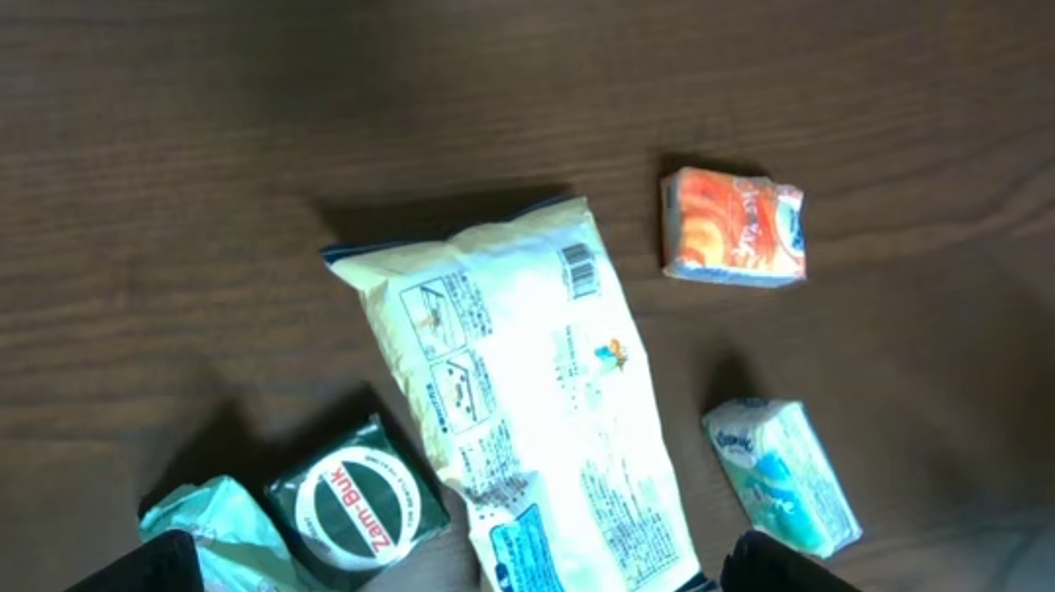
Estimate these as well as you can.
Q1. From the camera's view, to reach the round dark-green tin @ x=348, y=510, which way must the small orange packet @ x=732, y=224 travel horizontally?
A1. left

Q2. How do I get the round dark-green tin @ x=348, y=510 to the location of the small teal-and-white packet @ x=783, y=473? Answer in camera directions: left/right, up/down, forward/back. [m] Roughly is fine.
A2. right 0.20, up 0.01 and forward 0.01

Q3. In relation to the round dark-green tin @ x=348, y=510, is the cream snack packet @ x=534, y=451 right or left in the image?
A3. right

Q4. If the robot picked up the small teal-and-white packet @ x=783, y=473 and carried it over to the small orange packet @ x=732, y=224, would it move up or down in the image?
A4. up

